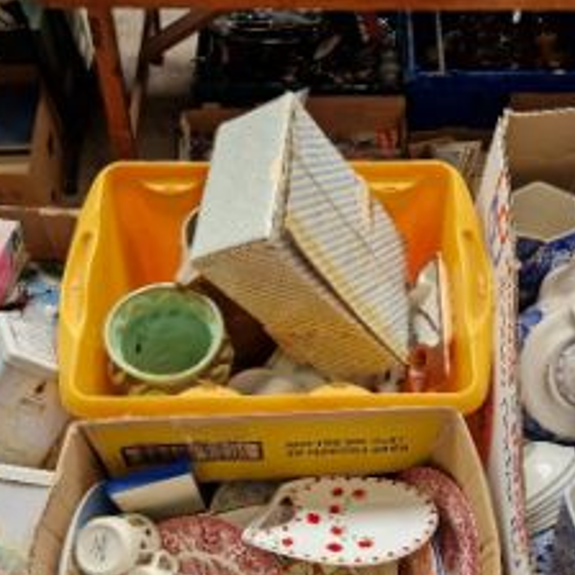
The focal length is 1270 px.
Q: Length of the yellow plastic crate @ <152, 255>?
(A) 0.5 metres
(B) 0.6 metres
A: A
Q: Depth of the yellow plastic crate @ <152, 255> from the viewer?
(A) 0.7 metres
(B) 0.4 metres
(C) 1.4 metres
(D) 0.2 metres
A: C
